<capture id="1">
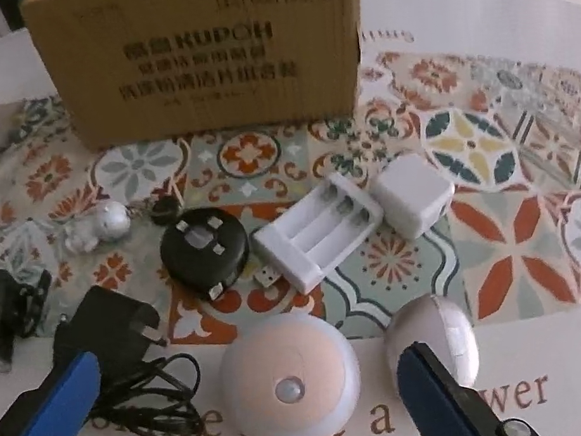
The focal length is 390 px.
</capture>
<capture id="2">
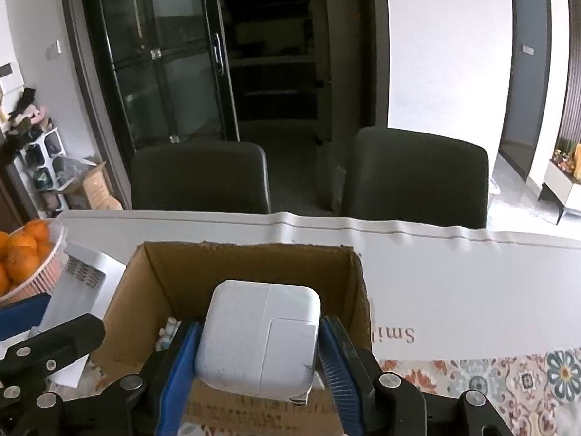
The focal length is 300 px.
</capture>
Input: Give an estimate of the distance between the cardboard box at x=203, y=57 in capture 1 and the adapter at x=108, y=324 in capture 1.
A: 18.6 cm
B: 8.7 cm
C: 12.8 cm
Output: A
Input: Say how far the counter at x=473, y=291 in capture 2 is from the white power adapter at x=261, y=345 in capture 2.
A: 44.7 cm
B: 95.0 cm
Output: A
